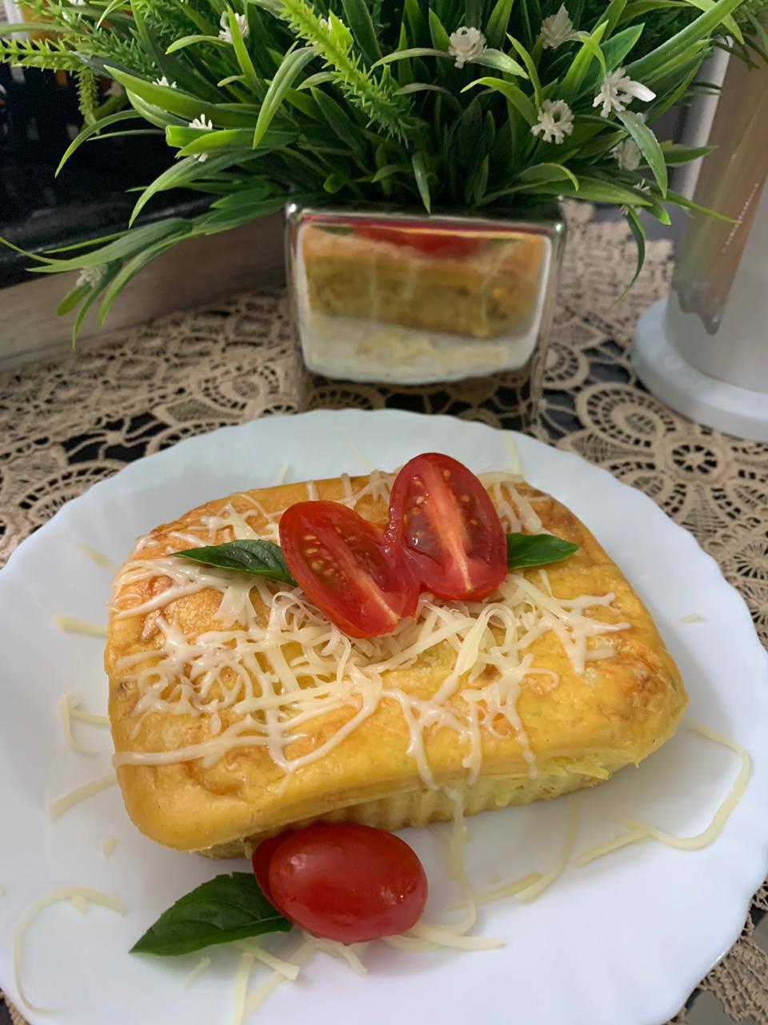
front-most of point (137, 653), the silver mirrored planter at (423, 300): point (137, 653)
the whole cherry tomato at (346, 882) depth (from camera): 31.2 centimetres
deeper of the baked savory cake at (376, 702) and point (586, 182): point (586, 182)
